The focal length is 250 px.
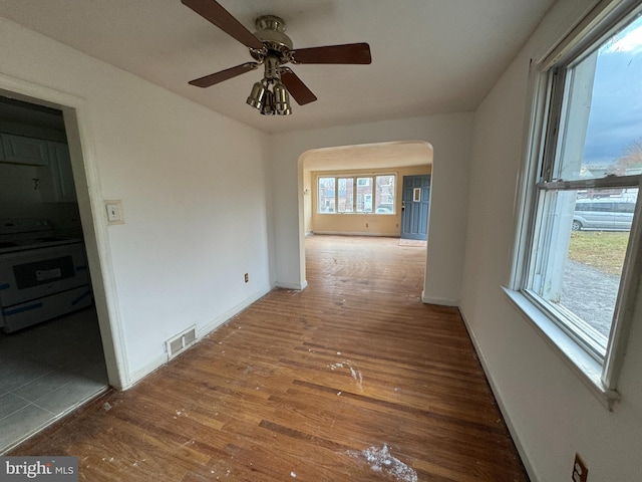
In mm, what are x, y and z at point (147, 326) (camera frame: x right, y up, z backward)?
(-1317, -653, -1929)

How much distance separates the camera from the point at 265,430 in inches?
57.0

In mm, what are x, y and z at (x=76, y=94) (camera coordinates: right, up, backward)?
(-1419, 848, -1472)

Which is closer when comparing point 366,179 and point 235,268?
point 235,268

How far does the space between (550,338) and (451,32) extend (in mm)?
1558

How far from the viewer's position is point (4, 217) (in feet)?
9.02

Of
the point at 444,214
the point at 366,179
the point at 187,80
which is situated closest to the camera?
the point at 187,80

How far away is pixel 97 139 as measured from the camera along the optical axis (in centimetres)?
158

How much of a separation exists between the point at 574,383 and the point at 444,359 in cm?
122

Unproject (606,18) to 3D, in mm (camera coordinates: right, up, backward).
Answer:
(1028, 800, -913)

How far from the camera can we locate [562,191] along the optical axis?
4.01 ft

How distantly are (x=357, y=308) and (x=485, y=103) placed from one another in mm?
2385

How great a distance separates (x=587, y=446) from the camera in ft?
2.73

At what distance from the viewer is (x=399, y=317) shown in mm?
2779

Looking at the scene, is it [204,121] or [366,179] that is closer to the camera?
[204,121]

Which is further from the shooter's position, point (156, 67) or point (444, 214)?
point (444, 214)

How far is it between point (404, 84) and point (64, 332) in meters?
3.83

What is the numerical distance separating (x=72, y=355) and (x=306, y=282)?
101 inches

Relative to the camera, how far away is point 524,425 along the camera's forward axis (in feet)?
4.15

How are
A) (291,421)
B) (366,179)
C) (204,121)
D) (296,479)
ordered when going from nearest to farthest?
1. (296,479)
2. (291,421)
3. (204,121)
4. (366,179)

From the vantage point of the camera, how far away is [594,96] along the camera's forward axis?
40.5 inches

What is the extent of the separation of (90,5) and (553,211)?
241 cm

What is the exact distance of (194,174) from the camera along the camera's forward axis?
227cm
